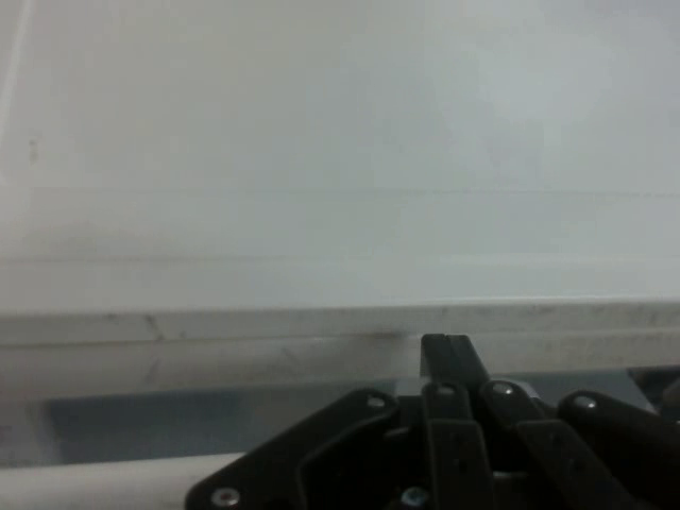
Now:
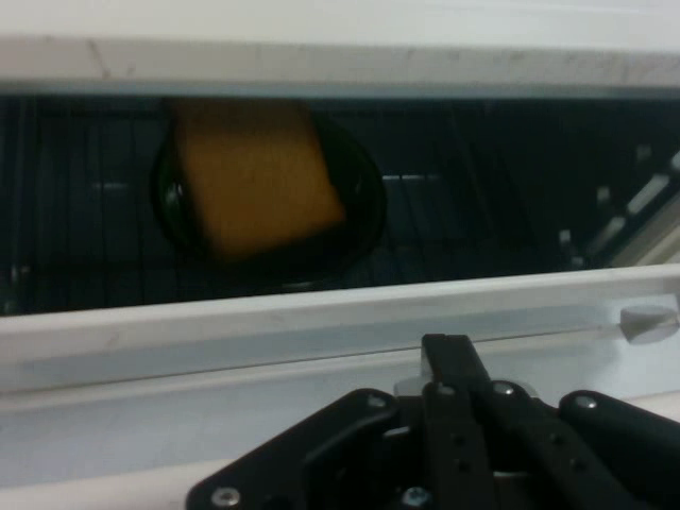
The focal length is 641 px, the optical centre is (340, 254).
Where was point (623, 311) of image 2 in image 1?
hidden
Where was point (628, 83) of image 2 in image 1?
[657, 325]
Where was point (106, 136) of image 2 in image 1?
hidden
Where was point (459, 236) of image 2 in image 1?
hidden
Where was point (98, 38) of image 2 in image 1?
[155, 313]
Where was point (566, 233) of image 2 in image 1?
hidden
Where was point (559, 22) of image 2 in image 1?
[587, 275]
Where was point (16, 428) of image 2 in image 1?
out of view
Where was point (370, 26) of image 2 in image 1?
[406, 286]
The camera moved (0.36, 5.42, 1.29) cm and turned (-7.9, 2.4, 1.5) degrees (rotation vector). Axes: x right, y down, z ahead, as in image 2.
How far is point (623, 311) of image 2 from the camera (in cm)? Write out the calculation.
In image 1: hidden, so can't triangulate
Depth by eye ≈ 47.9 cm
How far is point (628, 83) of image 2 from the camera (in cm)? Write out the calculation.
In image 1: (657, 325)
Lens distortion: small
Without the rotation = (657, 325) rotated by (7.9, -2.4, -1.5) degrees = (623, 228)
Shift in y = 228 - 83 = 145 px
Pixels from centre = 228 - 254 = -26 px
Depth = (focal length * move down - pixels from centre * move ahead) / shift = (641 * 5.42 - (-26) * 1.29) / 145 = (3474.22 - (-33.54)) / 145 = 3507.76 / 145 = 24.2 cm
